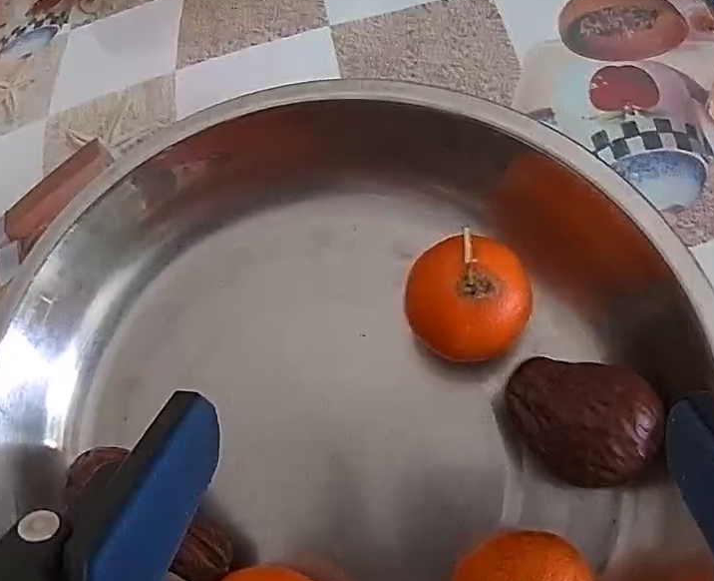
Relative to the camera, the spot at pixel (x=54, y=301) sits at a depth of 19.2 centimeters.
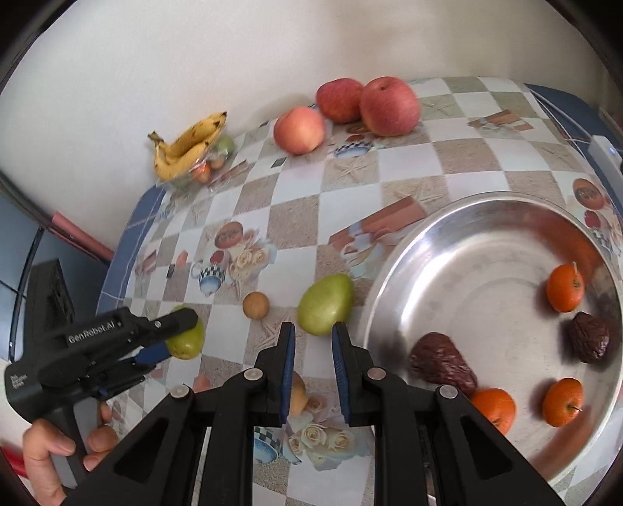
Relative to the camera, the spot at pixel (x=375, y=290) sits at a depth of 15.8 centimeters.
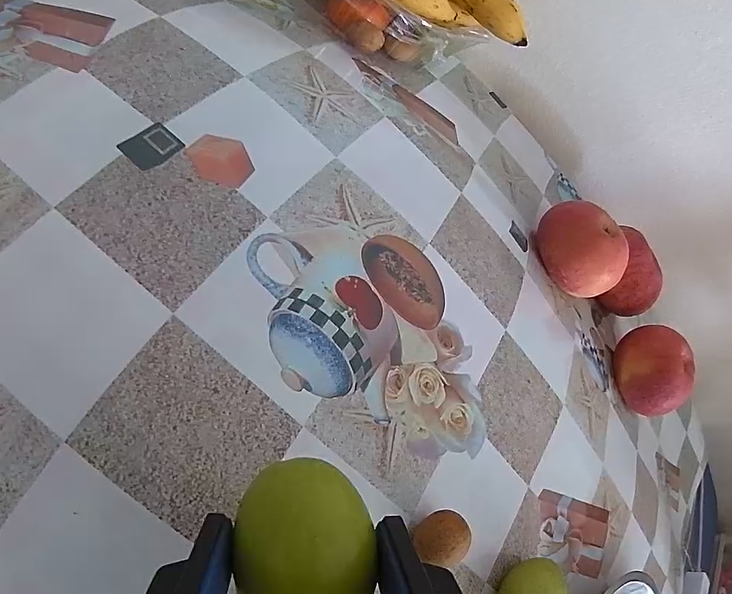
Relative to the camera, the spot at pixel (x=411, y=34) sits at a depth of 27.1 centimeters.
